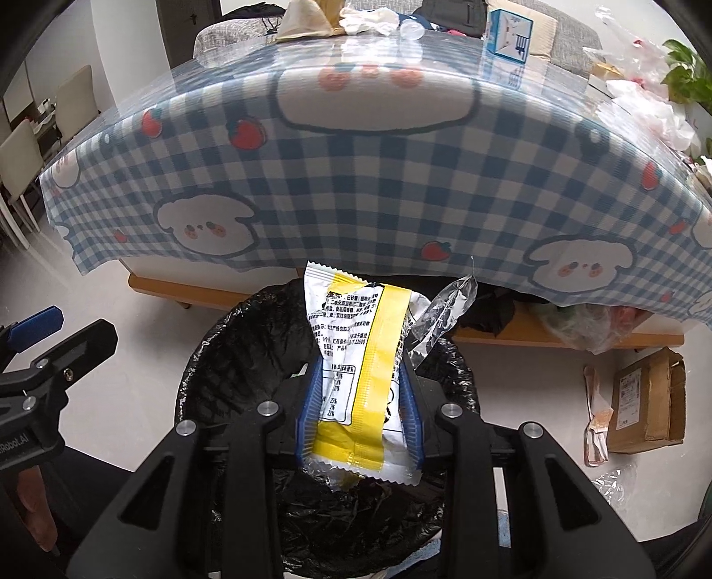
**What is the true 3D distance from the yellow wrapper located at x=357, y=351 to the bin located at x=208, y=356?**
0.210 metres

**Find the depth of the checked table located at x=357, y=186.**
0.164 metres

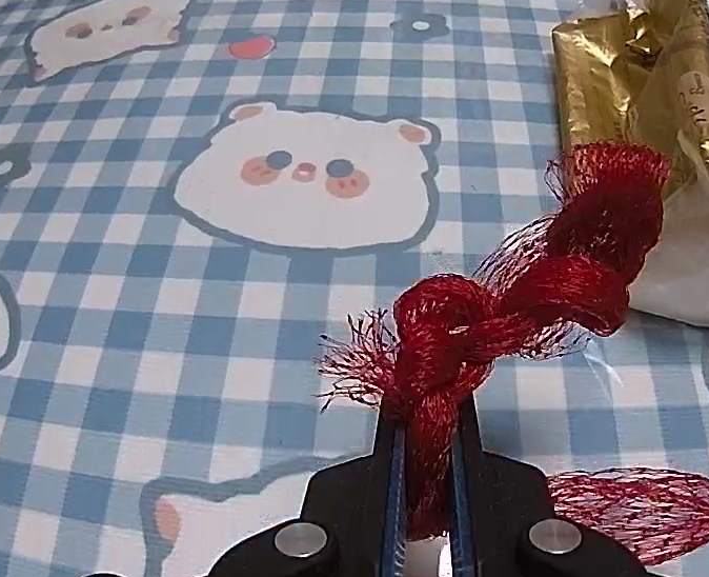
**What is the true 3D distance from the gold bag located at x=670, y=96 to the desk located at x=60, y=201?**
0.232 metres

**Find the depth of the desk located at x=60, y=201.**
0.248 metres

